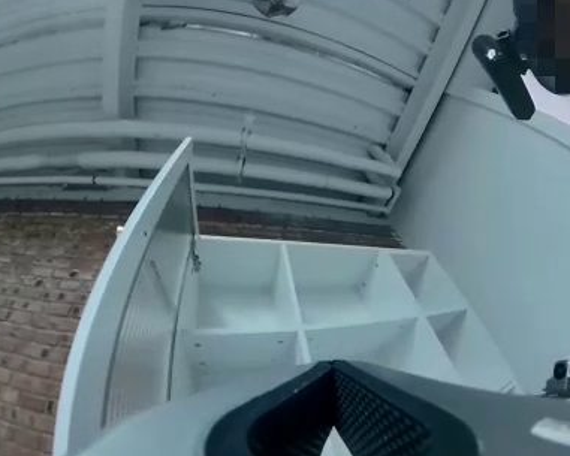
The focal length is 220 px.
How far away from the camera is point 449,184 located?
116.7 cm

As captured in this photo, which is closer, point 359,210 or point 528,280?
point 528,280

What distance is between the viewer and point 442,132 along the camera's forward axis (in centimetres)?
124.7

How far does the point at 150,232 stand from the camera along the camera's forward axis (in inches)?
12.14

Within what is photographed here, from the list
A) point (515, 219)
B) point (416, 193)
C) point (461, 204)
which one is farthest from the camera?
point (416, 193)

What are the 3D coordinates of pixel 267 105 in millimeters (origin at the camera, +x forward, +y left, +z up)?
(1407, 132, 797)

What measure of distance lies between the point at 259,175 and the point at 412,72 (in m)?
1.301

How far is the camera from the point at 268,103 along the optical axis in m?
1.403

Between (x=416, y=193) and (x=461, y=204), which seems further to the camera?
(x=416, y=193)

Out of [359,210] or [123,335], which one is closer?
[123,335]

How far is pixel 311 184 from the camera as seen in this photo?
51.90 inches

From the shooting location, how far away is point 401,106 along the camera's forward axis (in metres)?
1.465

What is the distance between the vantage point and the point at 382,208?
4.973 feet

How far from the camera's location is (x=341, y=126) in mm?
1536

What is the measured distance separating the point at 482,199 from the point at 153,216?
1.385m

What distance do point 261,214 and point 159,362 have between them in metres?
1.173

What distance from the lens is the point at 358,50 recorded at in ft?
3.974

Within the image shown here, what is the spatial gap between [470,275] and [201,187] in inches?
61.77

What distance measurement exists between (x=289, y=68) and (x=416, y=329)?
5.075ft

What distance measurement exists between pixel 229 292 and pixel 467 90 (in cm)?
174.5

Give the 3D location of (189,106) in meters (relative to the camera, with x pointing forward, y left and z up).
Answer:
(1.349, 0.619, 0.771)

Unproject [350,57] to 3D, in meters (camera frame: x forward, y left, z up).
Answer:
(1.235, -0.375, 1.100)

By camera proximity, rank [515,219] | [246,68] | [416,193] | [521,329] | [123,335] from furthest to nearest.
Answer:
1. [416,193]
2. [246,68]
3. [515,219]
4. [521,329]
5. [123,335]
